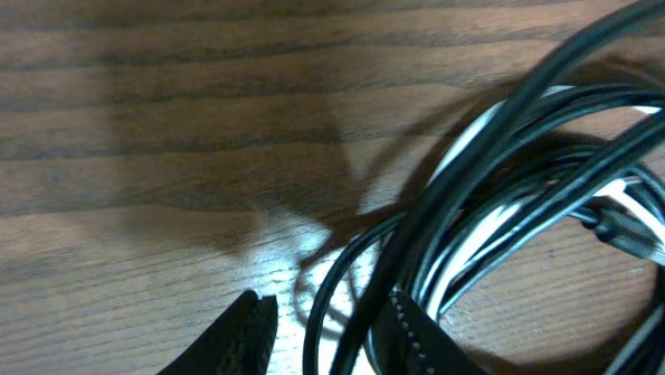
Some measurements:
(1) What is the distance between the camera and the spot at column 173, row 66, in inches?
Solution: 3.8 in
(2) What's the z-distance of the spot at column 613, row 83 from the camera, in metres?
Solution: 0.116 m
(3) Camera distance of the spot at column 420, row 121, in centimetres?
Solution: 11.1 cm
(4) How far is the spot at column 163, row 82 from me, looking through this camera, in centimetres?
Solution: 9.6 cm
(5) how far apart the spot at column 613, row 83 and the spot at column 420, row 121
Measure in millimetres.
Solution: 64 mm
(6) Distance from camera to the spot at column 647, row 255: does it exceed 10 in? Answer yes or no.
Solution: no
